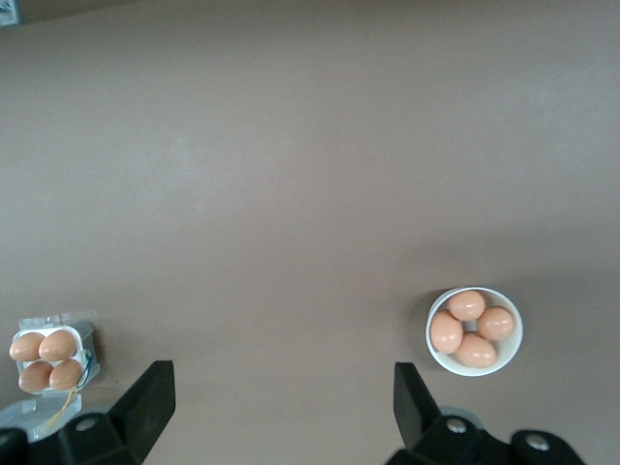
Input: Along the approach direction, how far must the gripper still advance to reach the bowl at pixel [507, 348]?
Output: 30.0 cm
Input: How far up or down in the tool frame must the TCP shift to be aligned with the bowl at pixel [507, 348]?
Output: 12.3 cm down
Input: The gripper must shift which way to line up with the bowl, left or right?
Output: right
